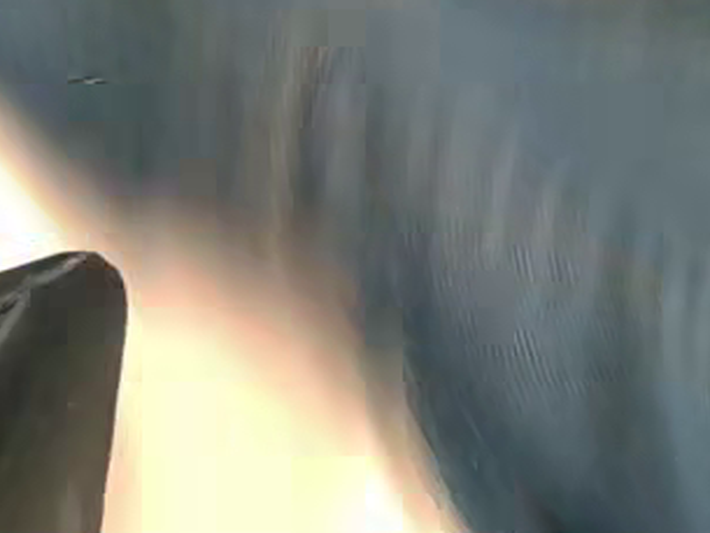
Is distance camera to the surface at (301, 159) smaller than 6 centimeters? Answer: No
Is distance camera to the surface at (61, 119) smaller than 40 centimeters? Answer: Yes
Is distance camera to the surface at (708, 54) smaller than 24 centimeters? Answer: Yes
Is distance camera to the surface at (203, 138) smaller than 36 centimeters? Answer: Yes
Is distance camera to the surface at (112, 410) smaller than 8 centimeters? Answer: No
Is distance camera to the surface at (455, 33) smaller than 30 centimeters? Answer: Yes
